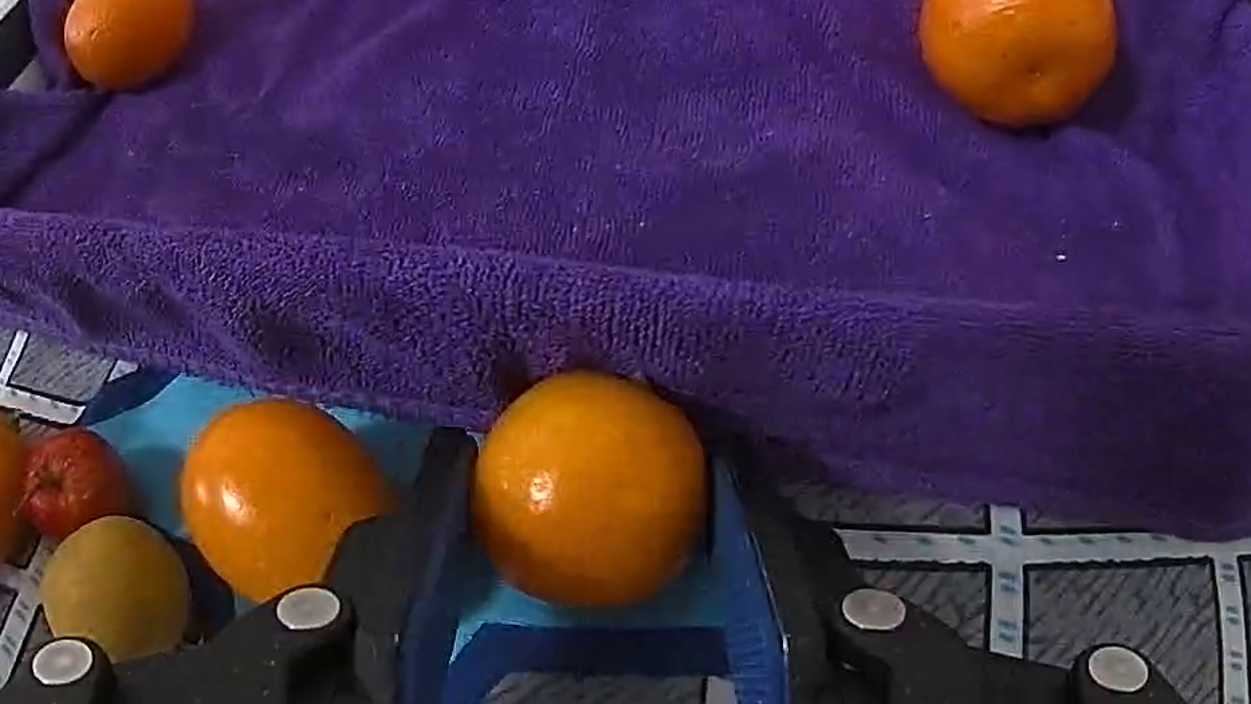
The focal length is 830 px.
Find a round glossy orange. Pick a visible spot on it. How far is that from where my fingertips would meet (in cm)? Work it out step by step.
Where the fingertips would meet: pixel (597, 470), depth ≈ 12.9 cm
Round glossy orange: pixel (591, 487), depth ≈ 10.0 cm
Forward = object depth − fingertip depth = 10.0 − 12.9 = -2.9 cm
Right of the fingertips ≈ -0.1 cm
Down from the fingertips ≈ -0.6 cm
Straight-line distance = √(forward² + right² + down²) = √((-2.9)² + (-0.1)² + (-0.6)²) = 3.0 cm
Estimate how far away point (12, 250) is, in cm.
13.5
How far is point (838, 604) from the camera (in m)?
0.078
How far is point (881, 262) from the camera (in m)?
0.141
